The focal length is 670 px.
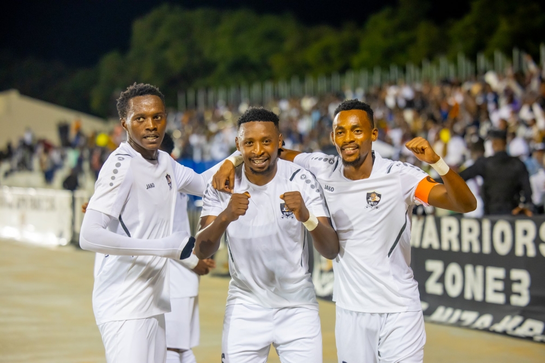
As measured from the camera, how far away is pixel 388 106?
2214cm

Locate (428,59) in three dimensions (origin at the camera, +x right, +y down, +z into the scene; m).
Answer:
(11.72, -9.19, 50.53)

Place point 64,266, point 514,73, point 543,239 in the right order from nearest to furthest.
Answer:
point 543,239 < point 64,266 < point 514,73

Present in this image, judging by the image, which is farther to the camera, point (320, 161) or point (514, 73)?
point (514, 73)

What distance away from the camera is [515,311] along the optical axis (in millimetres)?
7801

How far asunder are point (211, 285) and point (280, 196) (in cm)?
798

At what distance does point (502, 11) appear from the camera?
1602 inches

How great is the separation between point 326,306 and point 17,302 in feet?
15.5

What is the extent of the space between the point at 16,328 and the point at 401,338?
6.18 metres

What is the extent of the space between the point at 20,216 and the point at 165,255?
52.2 ft

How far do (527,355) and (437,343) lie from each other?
99cm

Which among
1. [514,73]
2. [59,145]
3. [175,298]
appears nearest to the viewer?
[175,298]

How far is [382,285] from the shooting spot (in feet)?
13.4

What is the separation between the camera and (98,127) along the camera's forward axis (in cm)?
4625

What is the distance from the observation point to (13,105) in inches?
1751

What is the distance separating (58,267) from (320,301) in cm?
644

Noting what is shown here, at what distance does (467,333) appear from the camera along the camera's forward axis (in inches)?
317

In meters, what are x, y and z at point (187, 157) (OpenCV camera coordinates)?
(-3.09, -0.89, 24.56)

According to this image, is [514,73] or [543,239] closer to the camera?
[543,239]

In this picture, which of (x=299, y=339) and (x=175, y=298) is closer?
(x=299, y=339)

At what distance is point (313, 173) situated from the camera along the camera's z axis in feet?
14.9

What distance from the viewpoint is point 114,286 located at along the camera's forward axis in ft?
13.0

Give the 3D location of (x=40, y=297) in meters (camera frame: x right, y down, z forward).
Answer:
(-3.70, 1.85, 10.75)
